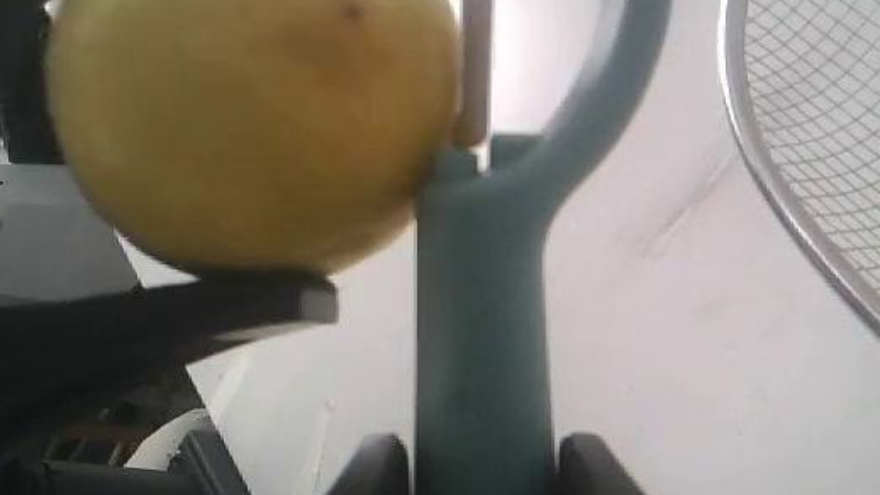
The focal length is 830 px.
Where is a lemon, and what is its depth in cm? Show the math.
Position in the image: (253, 85)
Opposite edges: (48, 90), (458, 90)
Size in pixels = 458 - 48 = 410 px
True size ≈ 5.2 cm
Distance from the camera = focal length × true size / size in pixels = 830 × 5.2 / 410 = 10.5 cm
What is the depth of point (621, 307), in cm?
31.8
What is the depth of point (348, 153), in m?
0.103
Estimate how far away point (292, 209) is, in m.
0.105
